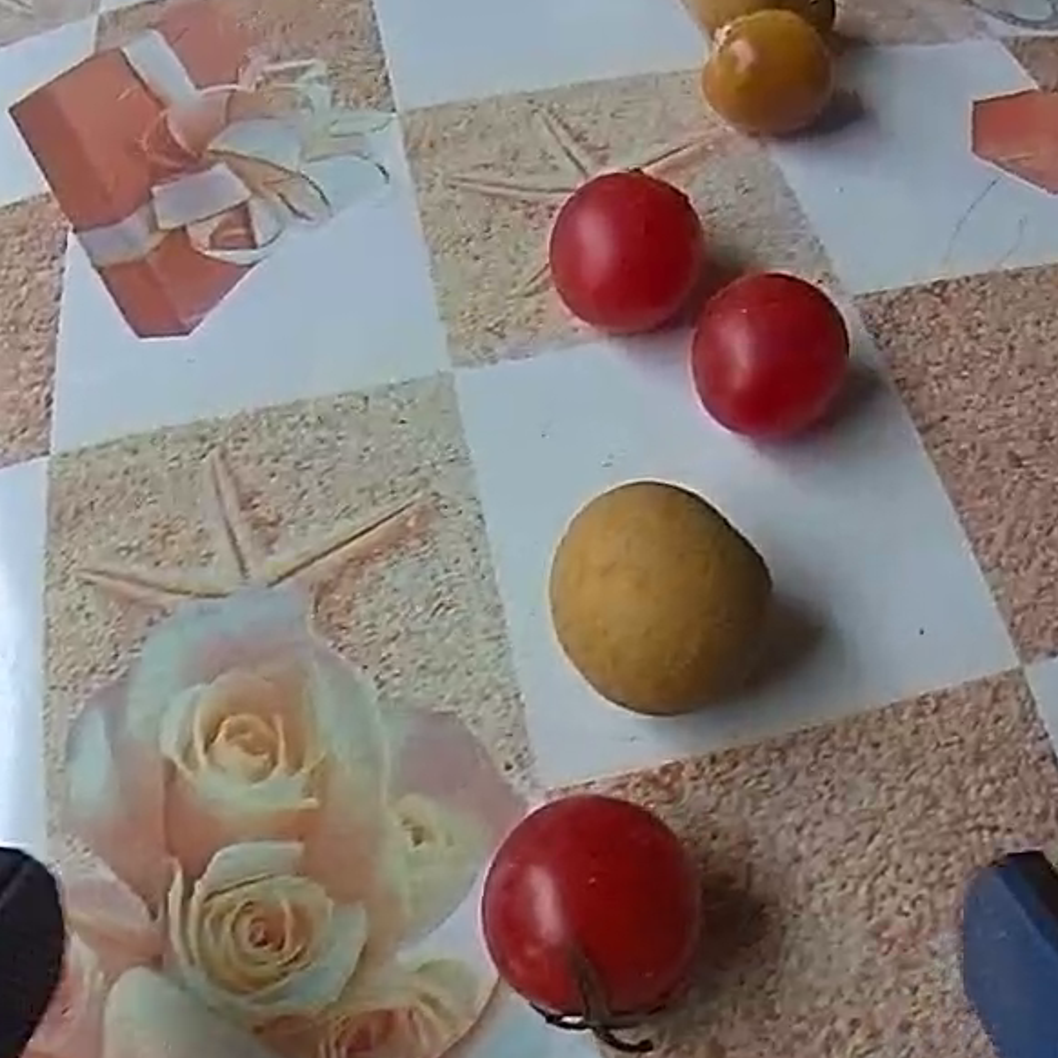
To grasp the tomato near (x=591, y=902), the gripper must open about 2.3cm.
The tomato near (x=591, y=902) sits 10.7cm from the camera.
